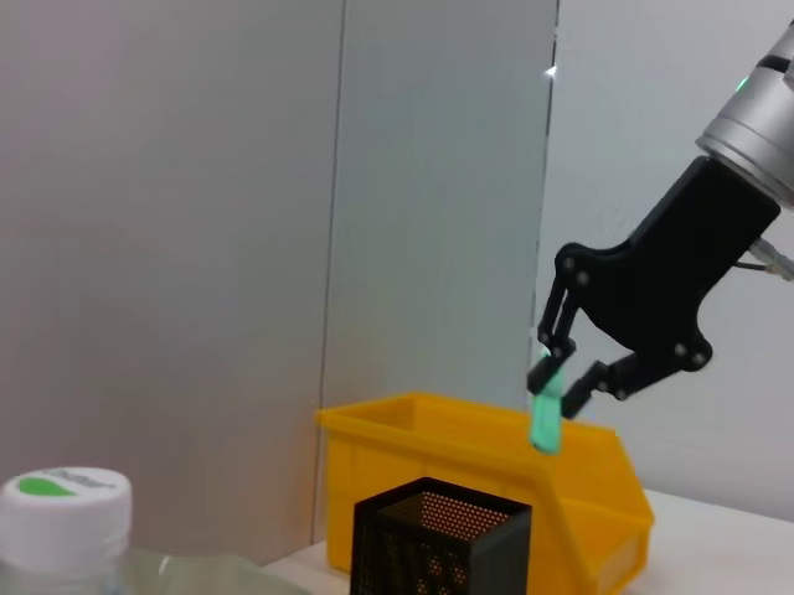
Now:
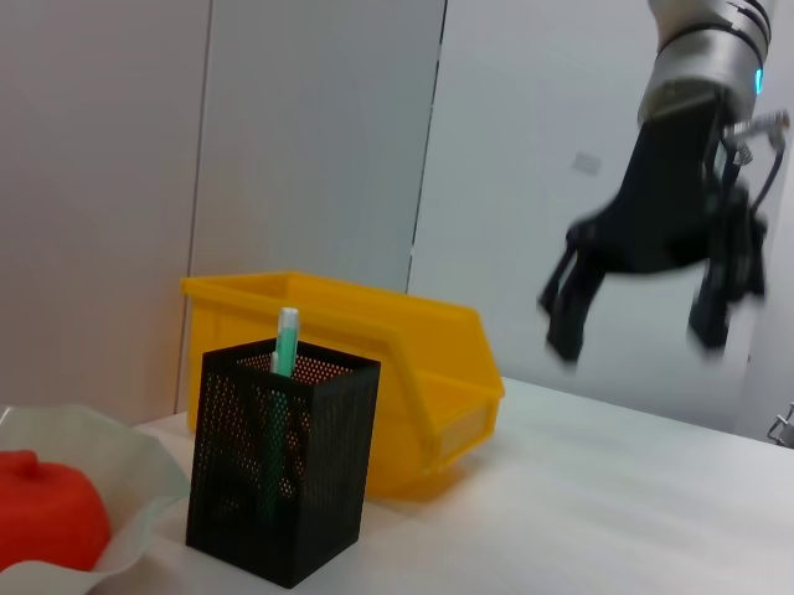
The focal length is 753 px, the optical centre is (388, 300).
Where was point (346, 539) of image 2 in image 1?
out of view
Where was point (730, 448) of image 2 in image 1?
out of view
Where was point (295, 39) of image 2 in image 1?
[413, 168]
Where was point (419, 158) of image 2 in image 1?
[534, 263]
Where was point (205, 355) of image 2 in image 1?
[357, 505]
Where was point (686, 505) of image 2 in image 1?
out of view
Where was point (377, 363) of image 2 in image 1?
[529, 507]
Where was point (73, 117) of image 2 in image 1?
[219, 269]
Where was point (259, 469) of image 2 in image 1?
out of view
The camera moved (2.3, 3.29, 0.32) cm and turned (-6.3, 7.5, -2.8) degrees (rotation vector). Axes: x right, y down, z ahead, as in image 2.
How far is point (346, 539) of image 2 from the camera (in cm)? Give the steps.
Same point in image 1: out of view, so can't triangulate
Depth by eye ≈ 43.6 cm
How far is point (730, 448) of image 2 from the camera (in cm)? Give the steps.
Same point in image 1: out of view, so can't triangulate
Depth by eye ≈ 73.6 cm
